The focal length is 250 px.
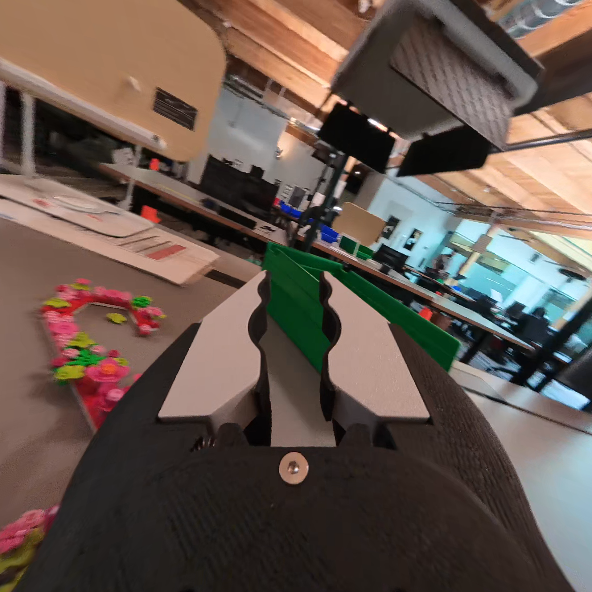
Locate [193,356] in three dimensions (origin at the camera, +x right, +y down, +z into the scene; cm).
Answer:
(-3.3, 2.0, 8.1)

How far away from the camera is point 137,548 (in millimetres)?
41

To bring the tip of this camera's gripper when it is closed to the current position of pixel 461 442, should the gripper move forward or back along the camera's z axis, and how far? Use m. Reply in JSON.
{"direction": "back", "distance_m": 0.095}

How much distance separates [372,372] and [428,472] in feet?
0.093

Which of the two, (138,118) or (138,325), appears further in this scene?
(138,118)

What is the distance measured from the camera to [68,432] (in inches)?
6.01

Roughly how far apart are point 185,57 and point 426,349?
0.648 meters

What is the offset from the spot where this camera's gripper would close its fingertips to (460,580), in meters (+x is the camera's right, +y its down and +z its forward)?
(0.025, 0.056, -0.116)

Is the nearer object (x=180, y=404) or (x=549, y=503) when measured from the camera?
(x=180, y=404)

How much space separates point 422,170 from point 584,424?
3.192 feet

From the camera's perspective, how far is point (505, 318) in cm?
464.3

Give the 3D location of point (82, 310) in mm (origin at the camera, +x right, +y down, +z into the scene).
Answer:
(-210, 14, 244)

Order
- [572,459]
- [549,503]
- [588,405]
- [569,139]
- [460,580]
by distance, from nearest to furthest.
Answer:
1. [460,580]
2. [549,503]
3. [572,459]
4. [588,405]
5. [569,139]

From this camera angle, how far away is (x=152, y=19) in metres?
0.401

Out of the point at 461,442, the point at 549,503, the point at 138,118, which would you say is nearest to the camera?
the point at 461,442

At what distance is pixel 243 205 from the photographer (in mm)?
2742

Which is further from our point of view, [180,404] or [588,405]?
[588,405]

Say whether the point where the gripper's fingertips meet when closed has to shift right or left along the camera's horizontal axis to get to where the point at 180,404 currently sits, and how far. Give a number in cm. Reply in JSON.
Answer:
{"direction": "left", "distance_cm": 3.1}

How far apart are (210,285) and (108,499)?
38.3cm

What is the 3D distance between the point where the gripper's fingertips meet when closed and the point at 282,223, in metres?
3.747

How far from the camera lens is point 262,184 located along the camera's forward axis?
3260 millimetres

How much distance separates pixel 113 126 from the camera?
1.305ft

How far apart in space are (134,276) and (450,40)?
1.520 feet

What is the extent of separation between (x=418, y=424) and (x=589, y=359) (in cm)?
158.1

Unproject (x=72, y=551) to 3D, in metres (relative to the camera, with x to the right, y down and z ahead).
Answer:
(-0.038, 0.044, 0.043)

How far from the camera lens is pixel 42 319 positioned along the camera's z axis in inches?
8.47

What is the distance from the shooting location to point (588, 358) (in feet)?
3.448
